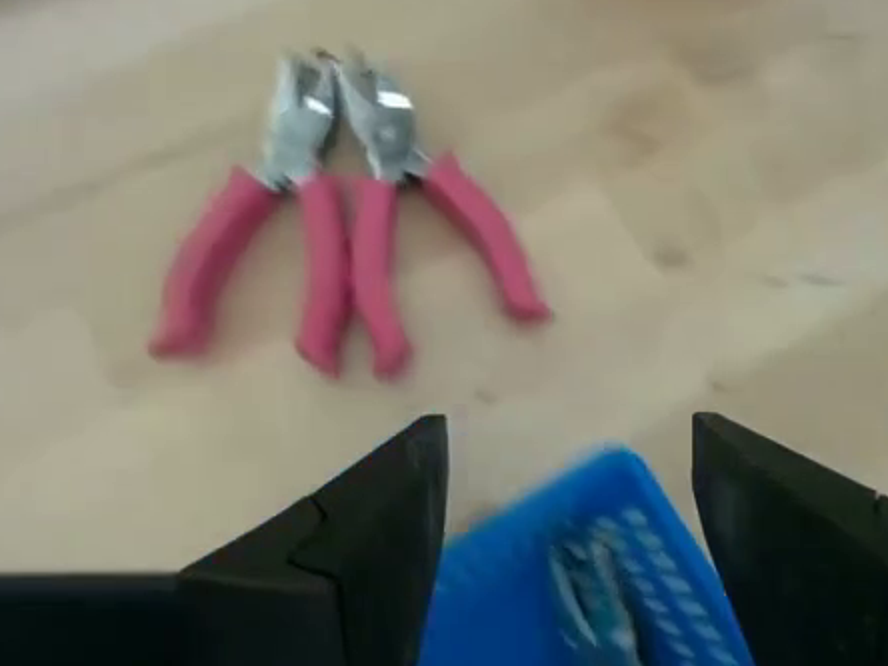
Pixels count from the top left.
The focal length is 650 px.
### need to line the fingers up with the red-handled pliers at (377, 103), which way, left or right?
Left

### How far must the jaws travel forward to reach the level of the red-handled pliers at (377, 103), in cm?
Approx. 17 cm

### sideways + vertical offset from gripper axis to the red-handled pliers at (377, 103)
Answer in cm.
6 cm to the left / 5 cm up

